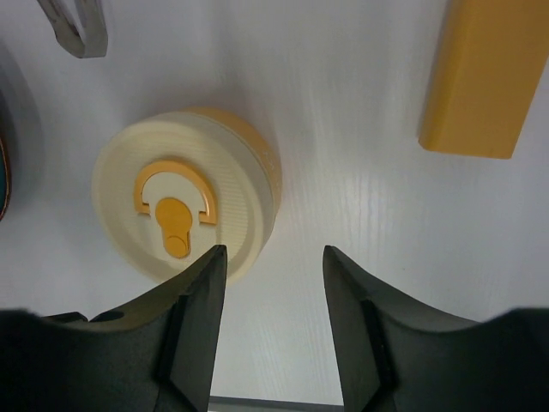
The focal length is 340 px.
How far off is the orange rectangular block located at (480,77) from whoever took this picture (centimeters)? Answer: 18.1
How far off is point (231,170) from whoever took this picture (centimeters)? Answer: 18.7
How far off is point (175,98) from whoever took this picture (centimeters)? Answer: 24.2
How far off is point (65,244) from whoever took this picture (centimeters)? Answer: 32.2
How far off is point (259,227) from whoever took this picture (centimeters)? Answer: 19.7
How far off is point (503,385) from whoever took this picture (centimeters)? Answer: 3.7
